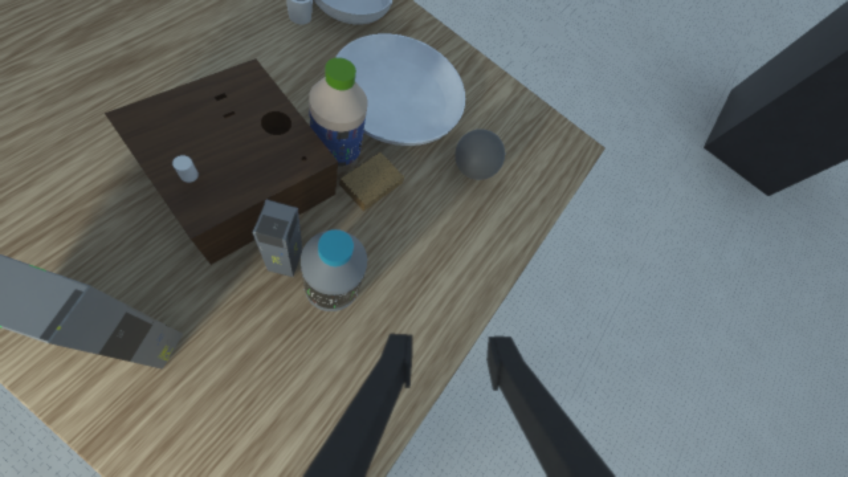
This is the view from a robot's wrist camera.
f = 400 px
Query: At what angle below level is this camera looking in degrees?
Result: 64
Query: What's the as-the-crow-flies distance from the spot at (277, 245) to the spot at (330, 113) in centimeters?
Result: 15.1
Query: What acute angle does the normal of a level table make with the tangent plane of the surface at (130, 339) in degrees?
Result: 0
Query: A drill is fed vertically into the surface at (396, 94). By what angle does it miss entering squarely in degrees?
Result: 0
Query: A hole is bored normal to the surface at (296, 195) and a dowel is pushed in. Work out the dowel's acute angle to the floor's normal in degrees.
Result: 90
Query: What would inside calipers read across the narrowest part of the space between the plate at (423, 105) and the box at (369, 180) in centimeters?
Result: 1.6
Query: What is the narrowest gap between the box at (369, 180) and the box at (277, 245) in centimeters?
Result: 8.8
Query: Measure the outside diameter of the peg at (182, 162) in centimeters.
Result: 1.6
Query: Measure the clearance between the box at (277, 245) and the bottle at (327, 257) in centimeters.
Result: 1.3
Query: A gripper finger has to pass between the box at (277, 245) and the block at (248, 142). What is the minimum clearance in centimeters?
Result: 1.8
